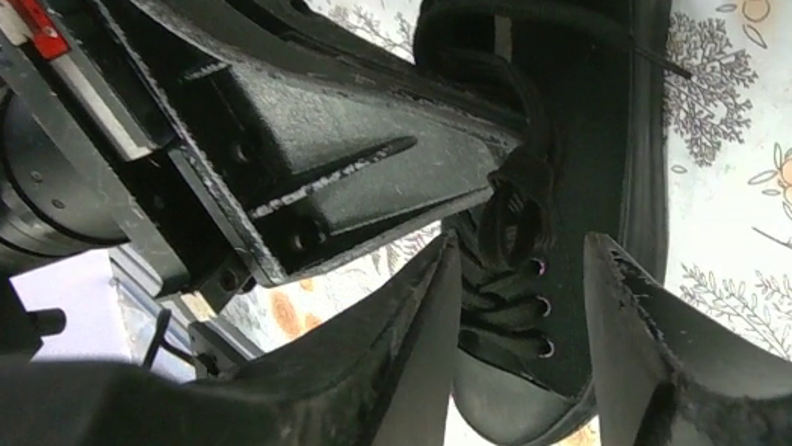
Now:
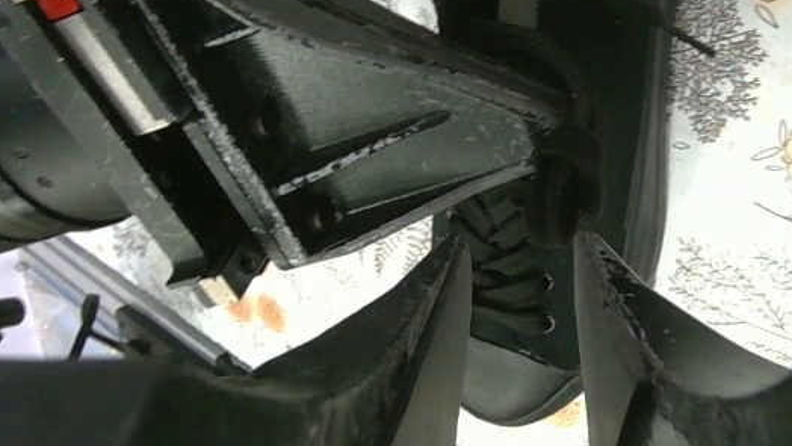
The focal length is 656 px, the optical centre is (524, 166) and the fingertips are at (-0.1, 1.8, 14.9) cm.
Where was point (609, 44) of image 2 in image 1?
[592, 68]
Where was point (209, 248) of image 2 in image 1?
[193, 265]
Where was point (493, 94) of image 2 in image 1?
[456, 120]
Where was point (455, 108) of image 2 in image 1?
[421, 133]
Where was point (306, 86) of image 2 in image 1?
[283, 115]
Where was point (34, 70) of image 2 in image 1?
[33, 103]
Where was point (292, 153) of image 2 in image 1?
[275, 177]
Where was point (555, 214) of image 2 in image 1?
[510, 240]
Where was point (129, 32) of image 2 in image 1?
[114, 68]
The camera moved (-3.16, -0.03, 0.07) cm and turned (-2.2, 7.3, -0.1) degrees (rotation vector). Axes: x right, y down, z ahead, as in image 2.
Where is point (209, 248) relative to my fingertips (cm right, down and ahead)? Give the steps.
Match in image 1: (193, 265)
Lens distortion: small
With the camera's turn undone = (193, 265) rotated by (2.2, -7.3, 0.1) degrees = (82, 245)
Shift in x = 82 - 209 = -127 px
Pixels from centre = 82 - 524 = -442 px
Depth = (focal length · move right - pixels from centre · move ahead) / shift = (656 · (-3.16) - (-442) · 0.07) / (-127) = (-2072.96 - (-30.94)) / (-127) = -2042.02 / (-127) = 16.1 cm
Right of the camera = (x - centre x) · depth / focal length = (209 - 524) · 16.1 / 656 = -7.7 cm
Down from the camera = (y - centre y) · depth / focal length = (248 - 166) · 16.1 / 656 = 2.0 cm
Offset = (right, down, depth) - fingertips = (-7.7, 2.0, 16.1) - (-0.1, 1.8, 14.9) = (-7.6, 0.2, 1.2) cm
Between the fingers? no
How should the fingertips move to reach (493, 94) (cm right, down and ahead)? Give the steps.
Match in image 1: (456, 120)
Lens distortion: small
With the camera's turn undone = (456, 120) rotated by (2.2, -7.3, 0.1) degrees = (370, 93)
Shift in x = 370 - 493 = -123 px
Pixels from centre = 370 - 524 = -154 px
Depth = (focal length · move right - pixels from centre · move ahead) / shift = (656 · (-3.16) - (-154) · 0.07) / (-123) = (-2072.96 - (-10.78)) / (-123) = -2062.18 / (-123) = 16.8 cm
Right of the camera = (x - centre x) · depth / focal length = (493 - 524) · 16.8 / 656 = -0.8 cm
Down from the camera = (y - centre y) · depth / focal length = (94 - 166) · 16.8 / 656 = -1.8 cm
Offset = (right, down, depth) - fingertips = (-0.8, -1.8, 16.8) - (-0.1, 1.8, 14.9) = (-0.7, -3.6, 1.9) cm
Between the fingers? no
